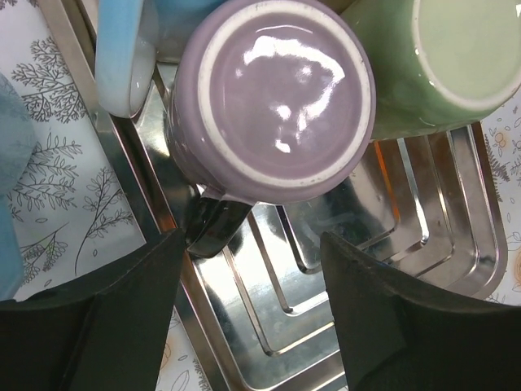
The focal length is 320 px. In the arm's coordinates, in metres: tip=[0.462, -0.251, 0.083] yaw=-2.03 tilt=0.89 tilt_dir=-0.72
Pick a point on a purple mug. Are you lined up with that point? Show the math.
Purple mug: pixel (277, 98)
Going straight down, the gripper lands at: (224, 223)
Gap right in the image ≈ 0.001 m
Gap up in the image ≈ 0.056 m
Image right, in the arm's axes = (cos(yaw), sin(yaw)) = (cos(-2.03), sin(-2.03)) = (-0.443, -0.896)
Image up, in the arm's axes = (-sin(yaw), cos(yaw)) = (0.896, -0.443)
Move = gap right * image right + gap up * image up = 0.001 * (-0.443, -0.896) + 0.056 * (0.896, -0.443) = (0.050, -0.026) m
Target = tip + move = (0.462, -0.251) + (0.050, -0.026) = (0.512, -0.277) m
Distance to move = sqrt(0.050^2 + (-0.026)^2) = 0.056 m
Lined up (within 0.02 m)? 0.056 >= 0.02, so no
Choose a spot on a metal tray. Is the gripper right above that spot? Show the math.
Metal tray: pixel (316, 330)
Going straight down, the gripper lands at: (224, 223)
Gap right in the image ≈ 0.067 m
Gap up in the image ≈ -0.079 m
Image right, in the arm's axes = (cos(yaw), sin(yaw)) = (cos(-2.03), sin(-2.03)) = (-0.443, -0.896)
Image up, in the arm's axes = (-sin(yaw), cos(yaw)) = (0.896, -0.443)
Move = gap right * image right + gap up * image up = 0.067 * (-0.443, -0.896) + (-0.079) * (0.896, -0.443) = (-0.100, -0.025) m
Target = tip + move = (0.462, -0.251) + (-0.100, -0.025) = (0.362, -0.276) m
Distance to move = sqrt((-0.100)^2 + (-0.025)^2) = 0.103 m
Lined up (within 0.02 m)? 0.103 >= 0.02, so no
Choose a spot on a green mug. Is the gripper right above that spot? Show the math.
Green mug: pixel (440, 57)
Going straight down, the gripper lands at: (224, 223)
Gap right in the image ≈ 0.073 m
Gap up in the image ≈ 0.078 m
Image right, in the arm's axes = (cos(yaw), sin(yaw)) = (cos(-2.03), sin(-2.03)) = (-0.443, -0.896)
Image up, in the arm's axes = (-sin(yaw), cos(yaw)) = (0.896, -0.443)
Move = gap right * image right + gap up * image up = 0.073 * (-0.443, -0.896) + 0.078 * (0.896, -0.443) = (0.038, -0.100) m
Target = tip + move = (0.462, -0.251) + (0.038, -0.100) = (0.500, -0.351) m
Distance to move = sqrt(0.038^2 + (-0.100)^2) = 0.107 m
Lined up (within 0.02 m)? 0.107 >= 0.02, so no
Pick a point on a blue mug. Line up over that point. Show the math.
Blue mug: pixel (123, 57)
Going straight down, the gripper lands at: (224, 223)
Gap right in the image ≈ -0.055 m
Gap up in the image ≈ 0.075 m
Image right, in the arm's axes = (cos(yaw), sin(yaw)) = (cos(-2.03), sin(-2.03)) = (-0.443, -0.896)
Image up, in the arm's axes = (-sin(yaw), cos(yaw)) = (0.896, -0.443)
Move = gap right * image right + gap up * image up = -0.055 * (-0.443, -0.896) + 0.075 * (0.896, -0.443) = (0.092, 0.016) m
Target = tip + move = (0.462, -0.251) + (0.092, 0.016) = (0.554, -0.235) m
Distance to move = sqrt(0.092^2 + 0.016^2) = 0.093 m
Lined up before moving (within 0.02 m)? 0.093 >= 0.02, so no
